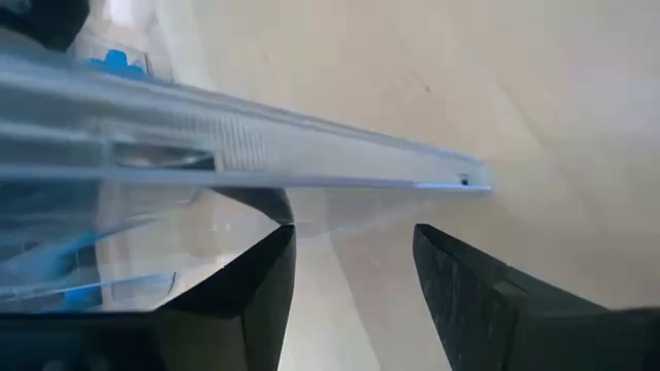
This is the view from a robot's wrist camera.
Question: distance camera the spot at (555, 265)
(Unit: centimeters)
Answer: 10.1cm

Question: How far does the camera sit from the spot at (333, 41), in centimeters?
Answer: 16.4cm

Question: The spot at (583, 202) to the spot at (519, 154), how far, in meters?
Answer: 0.023m

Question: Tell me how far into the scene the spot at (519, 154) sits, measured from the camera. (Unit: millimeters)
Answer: 109mm

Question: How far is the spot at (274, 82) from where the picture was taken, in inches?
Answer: 7.6in

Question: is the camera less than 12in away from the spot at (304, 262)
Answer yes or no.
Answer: yes

